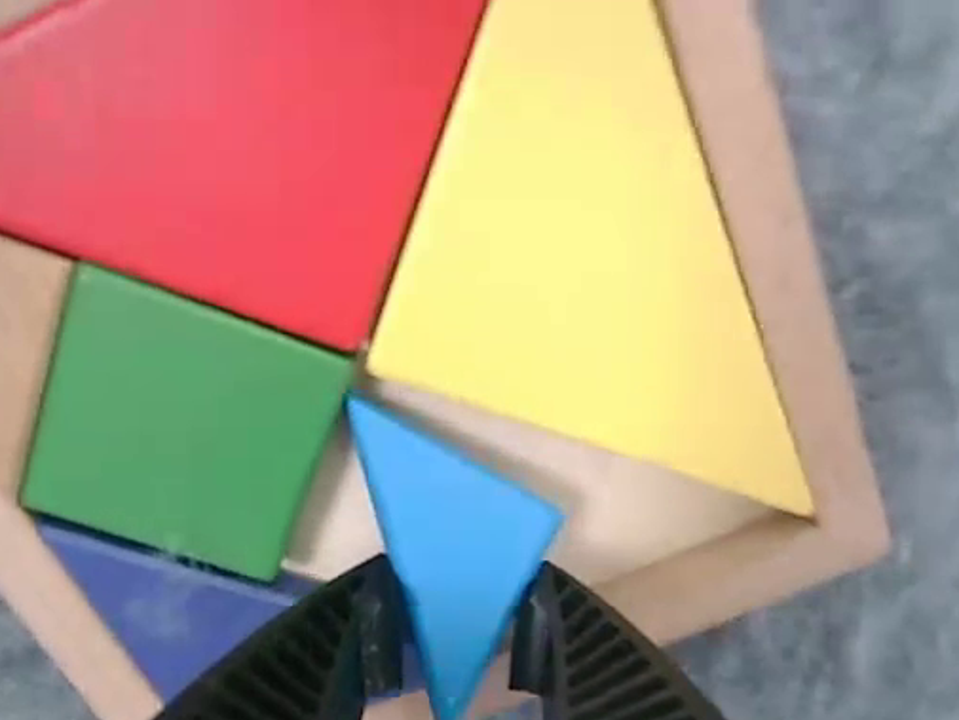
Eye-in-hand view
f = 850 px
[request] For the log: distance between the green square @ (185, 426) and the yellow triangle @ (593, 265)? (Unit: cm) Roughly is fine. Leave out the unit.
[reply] 6
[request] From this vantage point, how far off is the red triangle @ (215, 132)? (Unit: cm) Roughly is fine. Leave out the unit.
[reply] 10
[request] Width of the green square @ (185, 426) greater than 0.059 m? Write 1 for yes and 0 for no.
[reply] 0
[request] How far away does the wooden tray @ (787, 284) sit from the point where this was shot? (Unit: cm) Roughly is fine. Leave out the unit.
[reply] 12
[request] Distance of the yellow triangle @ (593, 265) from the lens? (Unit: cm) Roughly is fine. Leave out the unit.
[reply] 11
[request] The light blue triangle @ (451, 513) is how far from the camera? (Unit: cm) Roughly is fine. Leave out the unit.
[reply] 12
